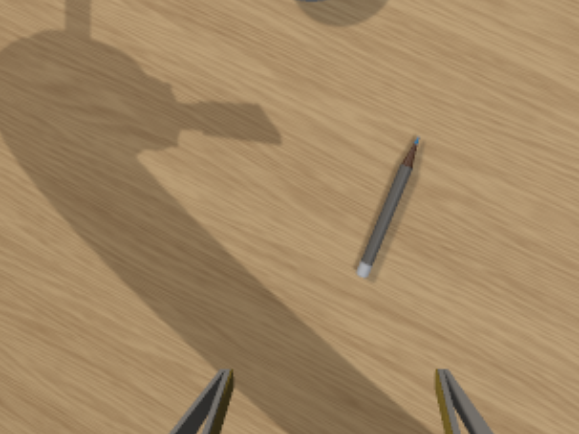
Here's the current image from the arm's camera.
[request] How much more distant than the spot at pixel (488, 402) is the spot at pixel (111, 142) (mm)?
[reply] Approx. 56 mm.
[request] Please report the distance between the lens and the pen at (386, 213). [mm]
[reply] Approx. 358 mm.
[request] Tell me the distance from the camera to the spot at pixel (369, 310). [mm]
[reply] Approx. 382 mm.
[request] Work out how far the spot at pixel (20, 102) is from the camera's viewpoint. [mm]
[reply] Approx. 441 mm.
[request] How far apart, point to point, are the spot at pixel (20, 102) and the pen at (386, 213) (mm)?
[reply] Approx. 300 mm.
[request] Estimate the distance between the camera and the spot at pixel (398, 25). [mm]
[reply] Approx. 344 mm.
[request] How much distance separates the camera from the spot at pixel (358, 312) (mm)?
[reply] Approx. 385 mm.
